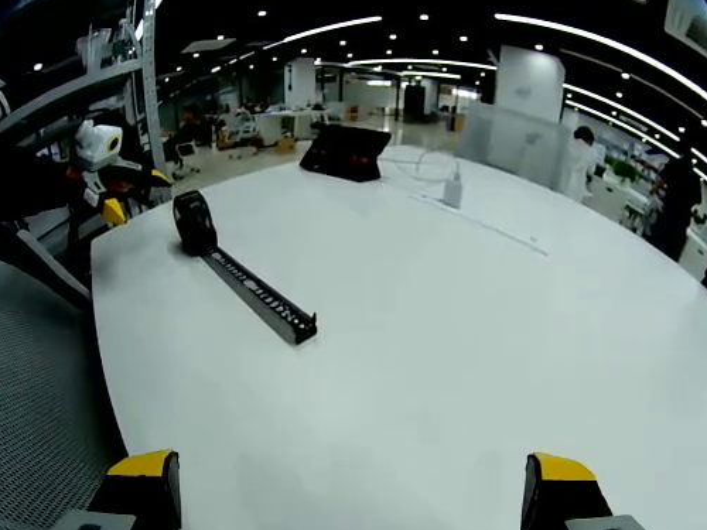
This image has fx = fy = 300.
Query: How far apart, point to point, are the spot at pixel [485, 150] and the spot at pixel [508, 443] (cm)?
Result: roughly 116.0 centimeters
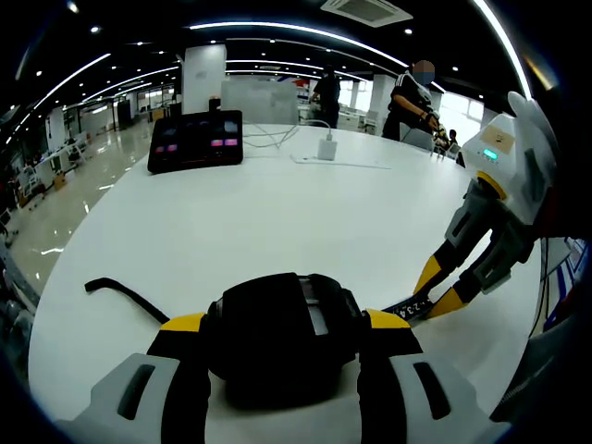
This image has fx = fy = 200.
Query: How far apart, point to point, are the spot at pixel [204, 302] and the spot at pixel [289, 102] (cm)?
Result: roughly 112.8 centimeters
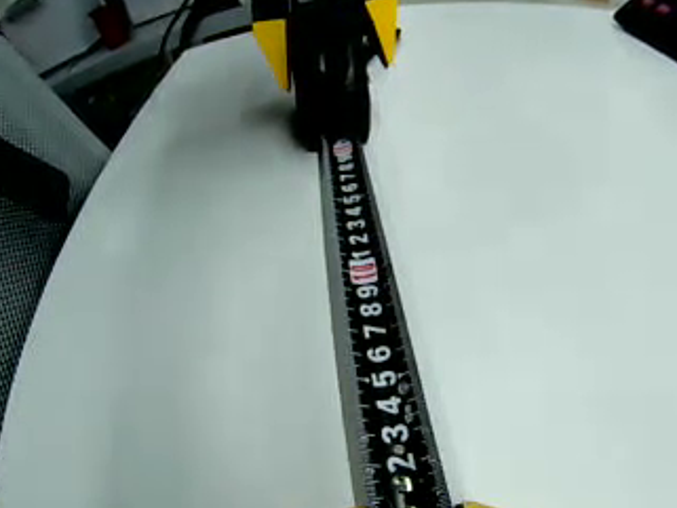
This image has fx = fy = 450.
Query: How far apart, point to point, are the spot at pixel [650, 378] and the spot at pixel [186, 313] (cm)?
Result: roughly 19.2 centimeters
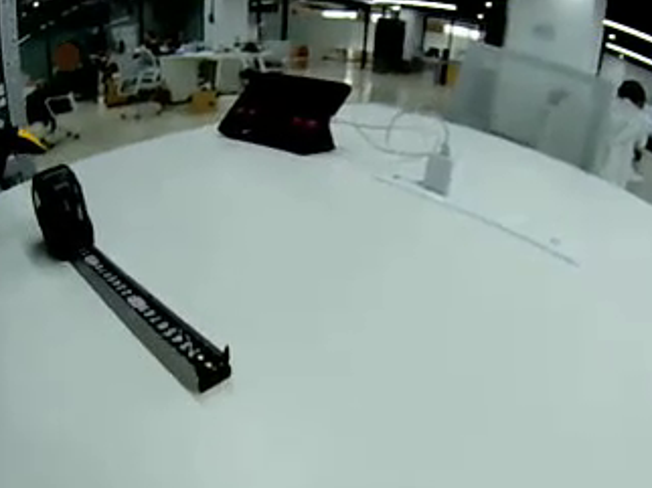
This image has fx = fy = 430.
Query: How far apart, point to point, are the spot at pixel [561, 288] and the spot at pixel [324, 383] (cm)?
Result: roughly 27.6 centimeters
